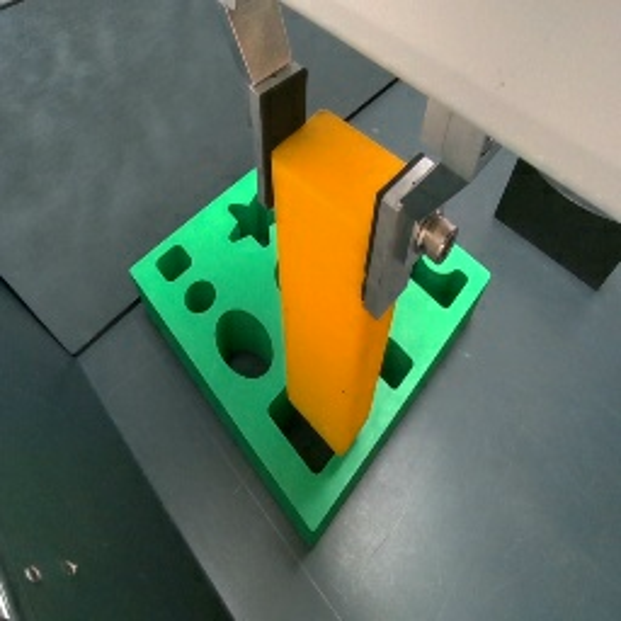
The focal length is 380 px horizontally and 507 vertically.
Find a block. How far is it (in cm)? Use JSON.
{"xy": [328, 175], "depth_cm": 13.5}
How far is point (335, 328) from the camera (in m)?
0.167
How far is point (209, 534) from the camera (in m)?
0.287
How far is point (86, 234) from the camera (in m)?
0.350
